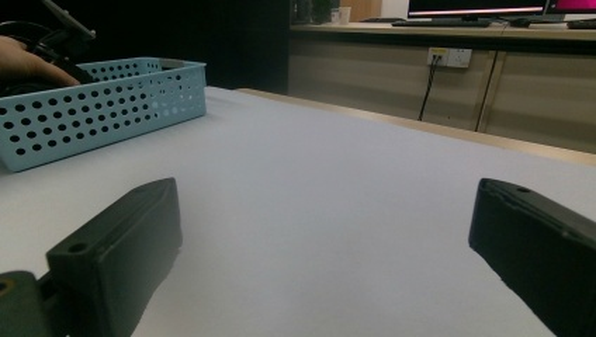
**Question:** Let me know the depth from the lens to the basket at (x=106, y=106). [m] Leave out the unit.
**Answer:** 0.392

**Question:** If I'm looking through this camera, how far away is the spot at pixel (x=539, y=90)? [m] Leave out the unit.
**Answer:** 1.197

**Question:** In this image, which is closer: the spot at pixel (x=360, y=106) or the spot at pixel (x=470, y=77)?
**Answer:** spot at pixel (x=470, y=77)

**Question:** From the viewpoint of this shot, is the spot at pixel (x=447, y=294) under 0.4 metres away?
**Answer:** Yes

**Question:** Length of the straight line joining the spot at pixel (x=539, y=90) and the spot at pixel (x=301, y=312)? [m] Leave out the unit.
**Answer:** 1.446

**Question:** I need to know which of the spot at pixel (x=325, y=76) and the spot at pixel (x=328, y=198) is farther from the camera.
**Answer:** spot at pixel (x=325, y=76)

